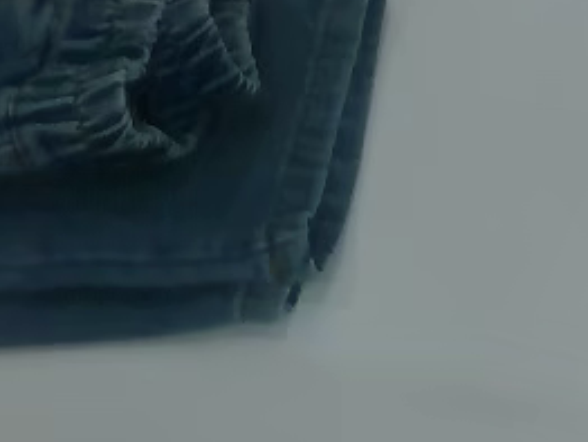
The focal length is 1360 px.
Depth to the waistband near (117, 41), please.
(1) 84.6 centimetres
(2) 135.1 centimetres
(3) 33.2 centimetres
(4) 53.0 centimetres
(4) 53.0 centimetres
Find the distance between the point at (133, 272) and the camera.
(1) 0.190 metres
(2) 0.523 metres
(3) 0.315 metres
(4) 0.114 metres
(2) 0.523 metres
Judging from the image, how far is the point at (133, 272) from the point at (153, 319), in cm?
2.2 centimetres
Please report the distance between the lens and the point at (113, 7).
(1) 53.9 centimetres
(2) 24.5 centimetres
(1) 53.9 centimetres
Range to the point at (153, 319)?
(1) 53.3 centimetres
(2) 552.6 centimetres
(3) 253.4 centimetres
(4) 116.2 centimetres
(1) 53.3 centimetres
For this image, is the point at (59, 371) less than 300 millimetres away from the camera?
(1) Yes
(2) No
(2) No
